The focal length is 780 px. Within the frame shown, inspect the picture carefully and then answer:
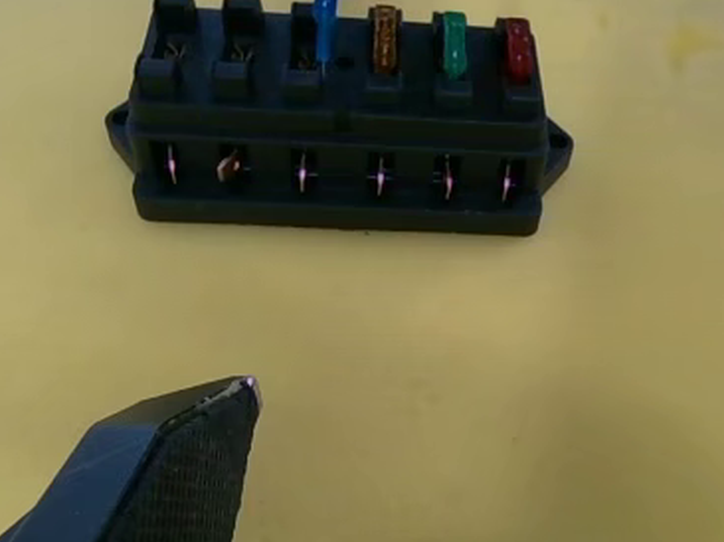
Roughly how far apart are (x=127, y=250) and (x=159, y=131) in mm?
28

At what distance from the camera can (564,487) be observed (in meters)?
0.146

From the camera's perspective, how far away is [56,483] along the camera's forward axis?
0.070m

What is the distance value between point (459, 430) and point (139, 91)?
97 millimetres

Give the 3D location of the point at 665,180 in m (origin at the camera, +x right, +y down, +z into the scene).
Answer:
(0.079, -0.024, 0.199)

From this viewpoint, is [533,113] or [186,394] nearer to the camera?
[186,394]

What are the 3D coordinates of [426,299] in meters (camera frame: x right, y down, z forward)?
(0.015, 0.007, 0.176)

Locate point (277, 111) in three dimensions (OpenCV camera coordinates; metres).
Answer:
(-0.017, -0.033, 0.170)

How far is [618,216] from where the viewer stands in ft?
0.628

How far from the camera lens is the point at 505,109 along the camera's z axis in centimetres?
17.1

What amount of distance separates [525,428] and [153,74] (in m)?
0.105

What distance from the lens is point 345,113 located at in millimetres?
170

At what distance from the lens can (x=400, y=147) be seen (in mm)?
173

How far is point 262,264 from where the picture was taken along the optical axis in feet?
0.593

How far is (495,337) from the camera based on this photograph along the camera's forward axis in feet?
0.556

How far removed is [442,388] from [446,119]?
0.057 metres

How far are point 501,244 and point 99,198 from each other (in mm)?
94

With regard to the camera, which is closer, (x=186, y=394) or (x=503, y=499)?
(x=186, y=394)

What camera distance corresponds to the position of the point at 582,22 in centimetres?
23.4

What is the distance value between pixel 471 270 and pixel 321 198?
0.124 ft

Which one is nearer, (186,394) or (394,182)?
(186,394)
